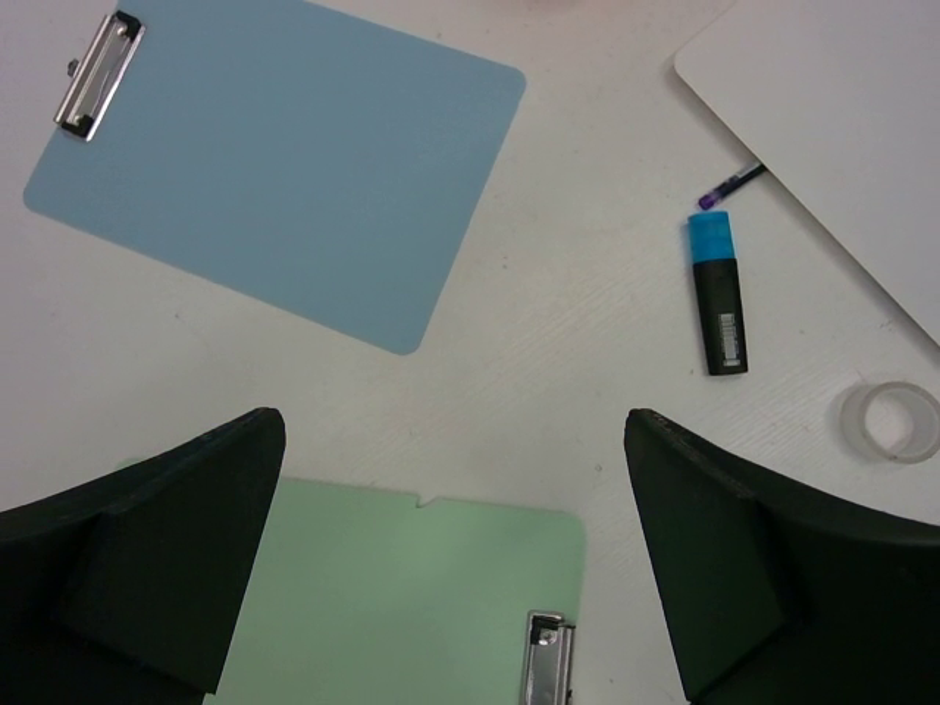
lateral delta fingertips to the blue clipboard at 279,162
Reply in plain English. Should be 130 mm to the left.
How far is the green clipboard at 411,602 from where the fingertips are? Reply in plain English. About 248 mm straight-line.
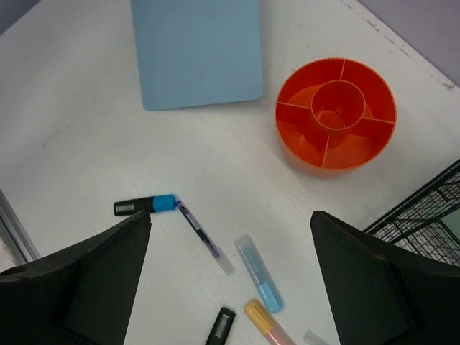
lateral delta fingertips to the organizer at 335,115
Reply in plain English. Should be 155 mm to the right.
